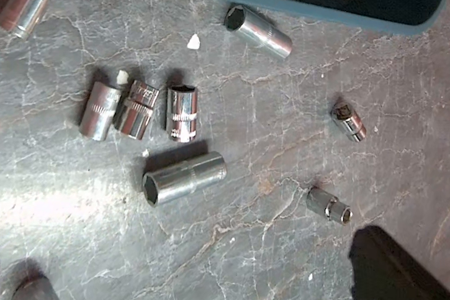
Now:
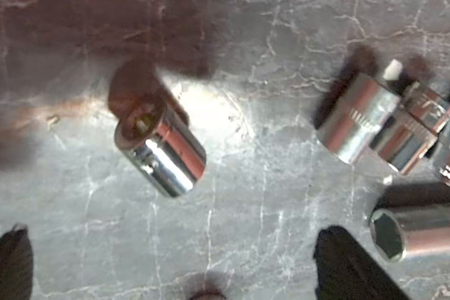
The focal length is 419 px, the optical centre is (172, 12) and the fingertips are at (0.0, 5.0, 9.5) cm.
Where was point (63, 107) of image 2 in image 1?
out of view
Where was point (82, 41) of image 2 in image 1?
out of view
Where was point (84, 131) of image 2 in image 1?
out of view
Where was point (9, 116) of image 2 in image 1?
out of view
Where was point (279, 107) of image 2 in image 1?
[49, 118]
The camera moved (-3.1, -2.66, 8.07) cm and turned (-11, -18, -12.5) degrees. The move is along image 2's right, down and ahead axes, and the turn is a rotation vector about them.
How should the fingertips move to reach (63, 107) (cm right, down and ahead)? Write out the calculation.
Same point in image 1: out of view, so can't triangulate
Estimated depth ≈ 11.0 cm
Right of the camera ≈ -2.9 cm
Down from the camera ≈ 2.3 cm
Offset = (right, down, depth) - fingertips = (-2.9, 2.3, 11.0) - (0.0, 5.0, 9.5) = (-2.9, -2.7, 1.5) cm
If I closed now, would that point be between the fingertips? no
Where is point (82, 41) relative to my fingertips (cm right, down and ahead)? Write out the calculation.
Same point in image 1: out of view, so can't triangulate
Estimated depth ≈ 10.6 cm
Right of the camera = (x - centre x) · depth / focal length = (82 - 172) · 10.6 / 419 = -2.3 cm
Down from the camera = (y - centre y) · depth / focal length = (41 - 12) · 10.6 / 419 = 0.7 cm
Offset = (right, down, depth) - fingertips = (-2.3, 0.7, 10.6) - (0.0, 5.0, 9.5) = (-2.3, -4.3, 1.1) cm
If I closed now, would that point be between the fingertips? no
